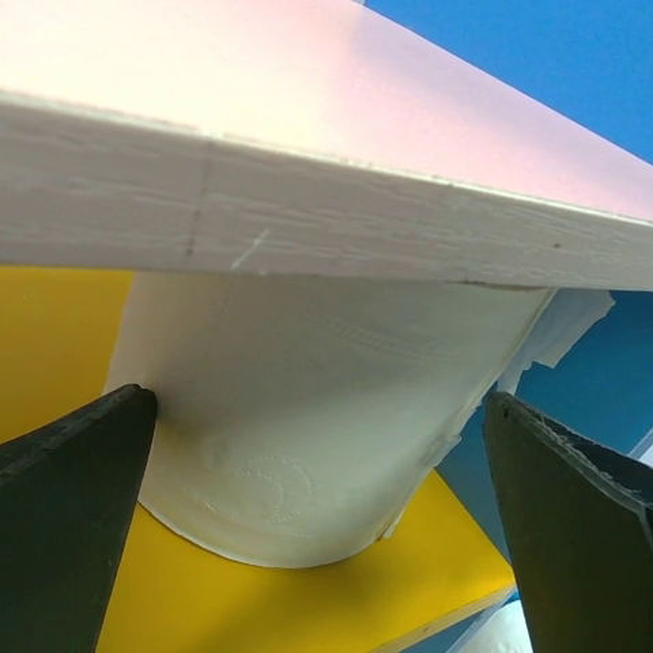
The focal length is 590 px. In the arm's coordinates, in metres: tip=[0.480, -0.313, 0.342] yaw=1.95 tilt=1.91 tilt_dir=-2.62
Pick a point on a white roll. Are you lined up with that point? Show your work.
White roll: at (320, 377)
Spot straight below the gripper: (315, 400)
Gap right in the picture: about -0.006 m
Gap up in the picture: about -0.022 m (measured in the arm's xy plane; from this camera angle, the point appears above the landing spot)
Picture right, in the arm's axes = (cos(yaw), sin(yaw)) = (cos(1.95), sin(1.95)) = (-0.370, 0.929)
Picture up, in the arm's axes = (-sin(yaw), cos(yaw)) = (-0.929, -0.370)
Move = gap right * picture right + gap up * picture up = -0.006 * (-0.370, 0.929) + (-0.022) * (-0.929, -0.370) = (0.023, 0.003) m
Goal = tip + move = (0.480, -0.313) + (0.023, 0.003) = (0.503, -0.310) m
Distance to move = sqrt(0.023^2 + 0.003^2) = 0.023 m
Lined up (within 0.02 m)? 0.023 >= 0.02, so no
